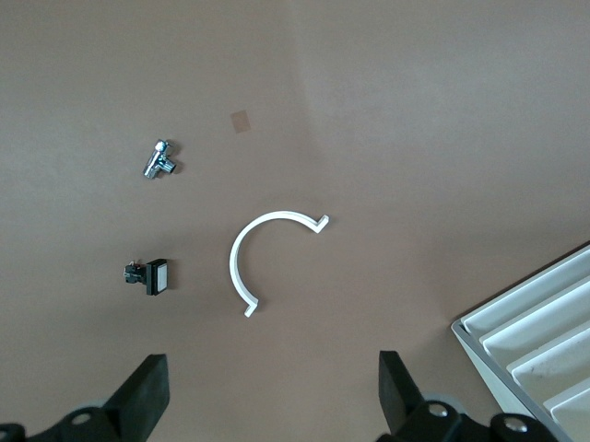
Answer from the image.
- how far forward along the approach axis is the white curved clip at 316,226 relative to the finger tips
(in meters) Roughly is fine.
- 0.37 meters
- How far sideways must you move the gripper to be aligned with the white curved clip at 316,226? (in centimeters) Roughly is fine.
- Right 4 centimeters
